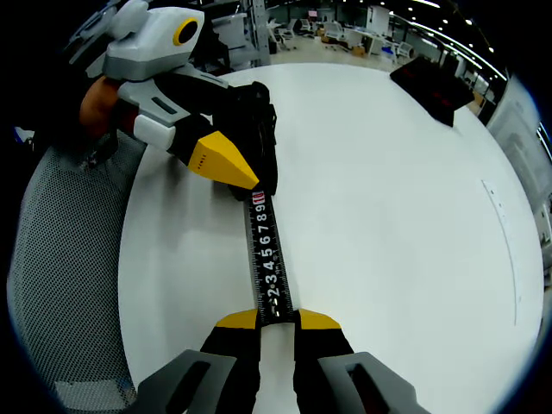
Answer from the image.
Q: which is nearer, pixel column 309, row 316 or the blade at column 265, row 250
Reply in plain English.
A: Of pixel column 309, row 316 and the blade at column 265, row 250, nearest the camera position is pixel column 309, row 316.
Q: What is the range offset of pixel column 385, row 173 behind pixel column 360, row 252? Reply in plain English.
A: Compared with pixel column 360, row 252, pixel column 385, row 173 is farther from the lens by 2.9 cm.
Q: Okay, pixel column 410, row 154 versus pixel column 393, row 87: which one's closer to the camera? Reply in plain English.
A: Of pixel column 410, row 154 and pixel column 393, row 87, nearest the camera position is pixel column 410, row 154.
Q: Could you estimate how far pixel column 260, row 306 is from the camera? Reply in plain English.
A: The camera's distance to pixel column 260, row 306 comes out to 10.8 cm.
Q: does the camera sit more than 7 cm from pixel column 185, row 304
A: yes
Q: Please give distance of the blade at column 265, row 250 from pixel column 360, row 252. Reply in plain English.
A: The blade at column 265, row 250 and pixel column 360, row 252 sit about 7.8 cm from each other.
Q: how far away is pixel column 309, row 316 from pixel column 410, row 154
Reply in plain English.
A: The segment joining pixel column 410, row 154 and pixel column 309, row 316 has a length of 22.0 cm.
